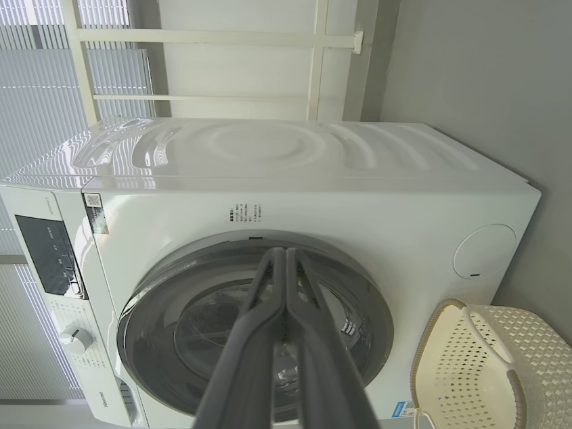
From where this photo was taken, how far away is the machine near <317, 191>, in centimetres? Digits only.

44.6

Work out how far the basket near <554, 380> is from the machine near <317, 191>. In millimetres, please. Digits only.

363

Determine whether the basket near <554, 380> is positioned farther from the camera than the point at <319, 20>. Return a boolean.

False

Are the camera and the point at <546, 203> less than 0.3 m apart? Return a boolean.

False

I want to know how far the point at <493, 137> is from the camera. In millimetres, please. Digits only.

611

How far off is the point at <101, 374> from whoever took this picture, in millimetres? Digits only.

615

